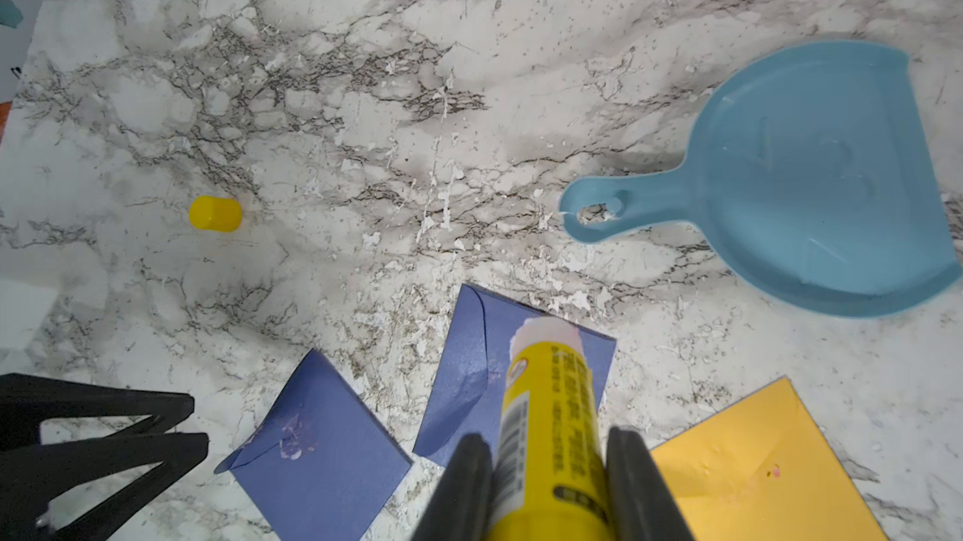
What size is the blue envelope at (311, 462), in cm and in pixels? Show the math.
Actual size ~ 11.1 cm
Opposite edges: (268, 412), (368, 528)
Size in the image = sqrt((368 - 268)**2 + (528 - 412)**2) = 153 px
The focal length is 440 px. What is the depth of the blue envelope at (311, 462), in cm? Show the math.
Distance = focal length * actual size / size in the image = 440 * 11.1 / 153 = 31.9 cm
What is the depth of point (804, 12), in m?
0.274
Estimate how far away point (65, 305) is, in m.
0.408
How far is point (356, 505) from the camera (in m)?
0.304
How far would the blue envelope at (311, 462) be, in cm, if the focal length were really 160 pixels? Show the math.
Distance = focal length * actual size / size in the image = 160 * 11.1 / 153 = 11.6 cm
